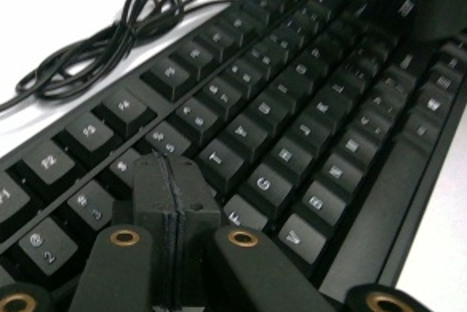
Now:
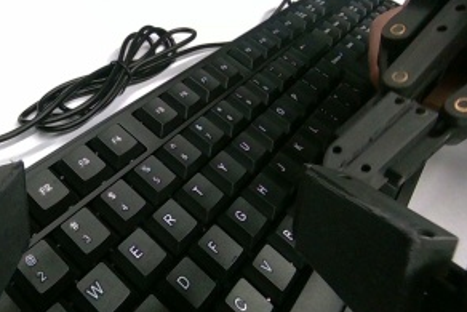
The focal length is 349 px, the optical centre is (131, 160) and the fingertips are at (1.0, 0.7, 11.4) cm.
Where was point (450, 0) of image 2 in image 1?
out of view
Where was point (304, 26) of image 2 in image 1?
out of view
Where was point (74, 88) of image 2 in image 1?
[74, 53]
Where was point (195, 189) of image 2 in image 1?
[213, 156]
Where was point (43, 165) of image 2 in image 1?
[46, 136]
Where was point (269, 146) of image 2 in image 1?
[291, 108]
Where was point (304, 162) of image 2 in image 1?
[331, 124]
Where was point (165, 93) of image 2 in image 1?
[175, 54]
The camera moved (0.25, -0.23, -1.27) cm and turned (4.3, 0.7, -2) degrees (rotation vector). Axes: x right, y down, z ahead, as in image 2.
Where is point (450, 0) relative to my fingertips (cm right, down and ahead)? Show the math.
Match in image 1: out of view, so can't triangulate
Depth ≈ 13.3 cm
Right of the camera = (x − centre x) × depth / focal length = (450 − 131) × 13.3 / 349 = 12.2 cm
Down from the camera = (y − centre y) × depth / focal length = (0 − 160) × 13.3 / 349 = -6.1 cm
Offset = (right, down, depth) − fingertips = (12.2, -6.1, 13.3) − (1.0, 0.7, 11.4) = (11.2, -6.8, 1.9) cm
Between the fingers? no
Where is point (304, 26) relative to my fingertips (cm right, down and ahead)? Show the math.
Match in image 1: out of view, so can't triangulate
Depth ≈ 24.7 cm
Right of the camera ≈ 12.4 cm
Down from the camera ≈ -9.6 cm
Offset = (right, down, depth) − fingertips = (12.4, -9.6, 24.7) − (1.0, 0.7, 11.4) = (11.4, -10.3, 13.3) cm
Between the fingers? no
